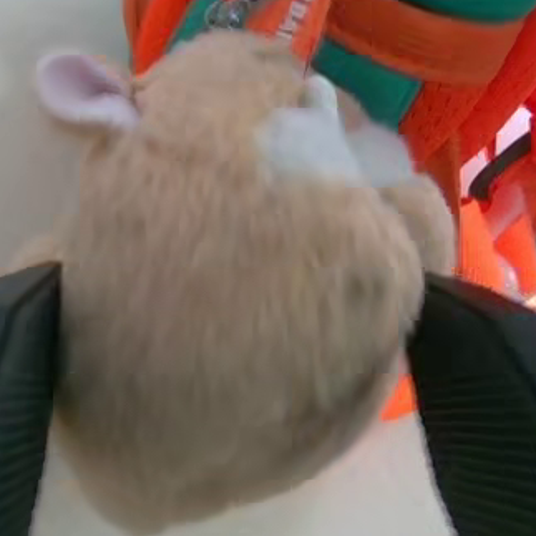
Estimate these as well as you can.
Q1. Could you tell me the width of the beige plush bear? A rough figure will do. Reply in plain English.
A1. Maybe 6 cm.

